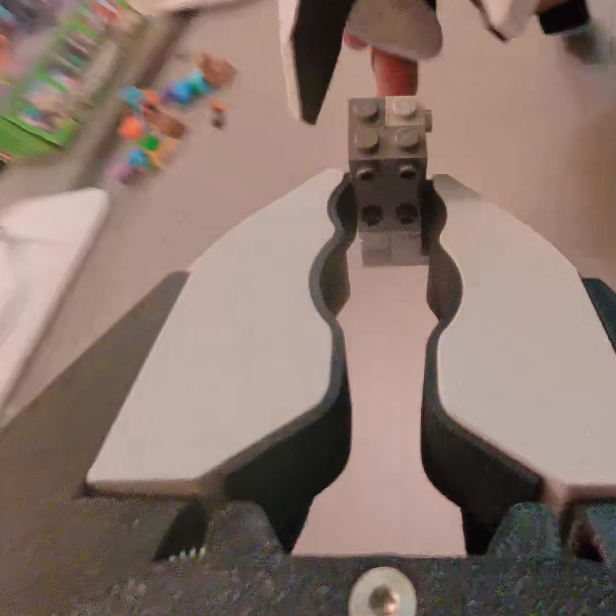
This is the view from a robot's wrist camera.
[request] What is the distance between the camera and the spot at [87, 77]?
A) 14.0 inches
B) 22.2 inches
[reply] B
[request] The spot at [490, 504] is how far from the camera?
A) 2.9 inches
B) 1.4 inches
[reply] A
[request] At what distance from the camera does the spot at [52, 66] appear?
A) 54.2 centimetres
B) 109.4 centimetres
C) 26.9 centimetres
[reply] A
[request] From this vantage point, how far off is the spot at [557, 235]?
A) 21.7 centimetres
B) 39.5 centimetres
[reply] A
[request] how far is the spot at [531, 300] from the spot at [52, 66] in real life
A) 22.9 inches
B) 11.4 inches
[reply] A
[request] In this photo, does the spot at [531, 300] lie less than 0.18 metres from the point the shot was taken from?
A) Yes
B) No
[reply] A
